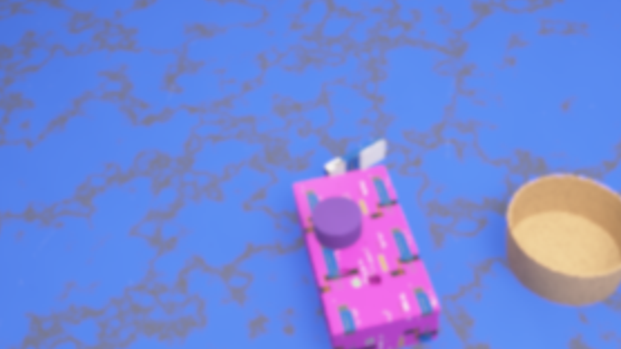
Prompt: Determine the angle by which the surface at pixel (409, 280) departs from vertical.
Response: 90 degrees.

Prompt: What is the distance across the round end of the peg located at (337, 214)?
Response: 4.6 centimetres.

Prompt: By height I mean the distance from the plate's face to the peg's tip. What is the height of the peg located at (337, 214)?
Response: 2.2 centimetres.

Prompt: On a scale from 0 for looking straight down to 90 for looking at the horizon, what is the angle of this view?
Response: 43 degrees.

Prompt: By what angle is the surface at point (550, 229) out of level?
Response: 0 degrees.

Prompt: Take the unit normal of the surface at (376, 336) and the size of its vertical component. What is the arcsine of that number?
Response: 1 degree.

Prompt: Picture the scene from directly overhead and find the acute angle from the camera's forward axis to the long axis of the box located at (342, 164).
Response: 60 degrees.

